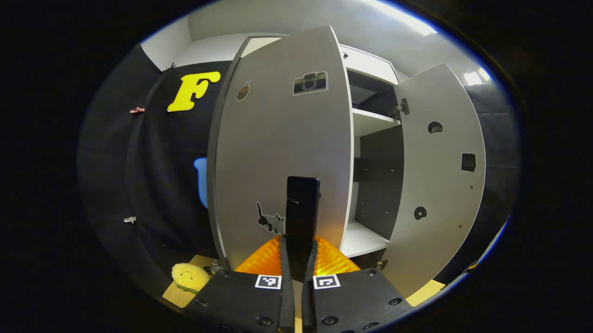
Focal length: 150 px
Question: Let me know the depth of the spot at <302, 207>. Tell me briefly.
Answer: 4.5 inches.

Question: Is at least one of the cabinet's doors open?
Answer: Yes, it is open.

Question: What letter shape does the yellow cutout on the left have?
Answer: A capital F

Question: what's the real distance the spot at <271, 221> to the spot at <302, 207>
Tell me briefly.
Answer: Around 3.0 inches.

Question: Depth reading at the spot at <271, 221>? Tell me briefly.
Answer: I'd say 6.7 inches.

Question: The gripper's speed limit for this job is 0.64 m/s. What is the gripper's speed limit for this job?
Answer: 0.64 m/s

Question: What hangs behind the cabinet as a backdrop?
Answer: Dark black fabric hangs behind the cabinet.

